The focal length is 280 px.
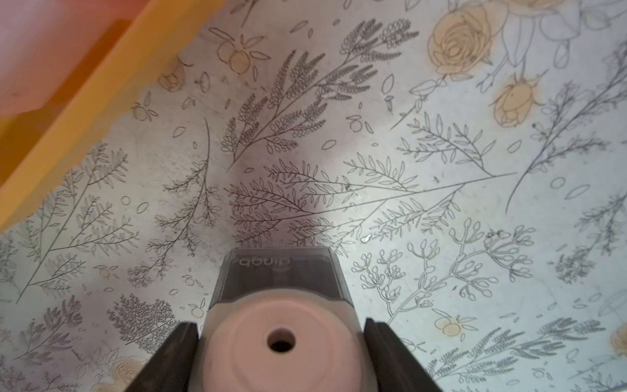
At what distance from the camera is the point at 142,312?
198mm

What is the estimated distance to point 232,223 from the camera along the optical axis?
171 mm

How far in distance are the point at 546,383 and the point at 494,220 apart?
0.414 feet

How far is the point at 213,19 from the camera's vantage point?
0.128 metres

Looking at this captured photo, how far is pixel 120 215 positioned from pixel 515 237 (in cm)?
23.8

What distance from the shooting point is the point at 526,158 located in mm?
158

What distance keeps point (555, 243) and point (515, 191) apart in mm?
40

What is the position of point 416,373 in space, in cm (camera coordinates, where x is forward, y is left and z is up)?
(7.7, -2.5, -4.2)

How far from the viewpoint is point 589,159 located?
158mm

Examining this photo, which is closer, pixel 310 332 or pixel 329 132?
pixel 310 332

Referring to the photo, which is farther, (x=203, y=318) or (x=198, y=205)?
(x=203, y=318)

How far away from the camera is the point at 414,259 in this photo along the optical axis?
180 mm

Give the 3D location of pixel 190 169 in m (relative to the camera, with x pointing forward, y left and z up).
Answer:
(0.157, 0.074, 0.015)

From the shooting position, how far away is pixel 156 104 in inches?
5.60

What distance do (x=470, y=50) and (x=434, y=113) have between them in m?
0.029

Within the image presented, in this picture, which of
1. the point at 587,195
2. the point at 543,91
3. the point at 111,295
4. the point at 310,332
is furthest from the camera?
the point at 111,295

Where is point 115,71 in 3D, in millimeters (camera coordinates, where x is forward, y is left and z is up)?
(70, 56, 33)

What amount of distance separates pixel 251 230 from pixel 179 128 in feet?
0.233

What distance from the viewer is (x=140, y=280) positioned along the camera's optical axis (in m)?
0.187

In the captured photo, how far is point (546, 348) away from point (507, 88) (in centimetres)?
16.0

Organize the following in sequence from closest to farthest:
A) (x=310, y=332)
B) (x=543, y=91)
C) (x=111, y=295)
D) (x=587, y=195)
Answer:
(x=310, y=332) → (x=543, y=91) → (x=587, y=195) → (x=111, y=295)

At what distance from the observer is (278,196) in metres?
0.164

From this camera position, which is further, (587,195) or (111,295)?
(111,295)
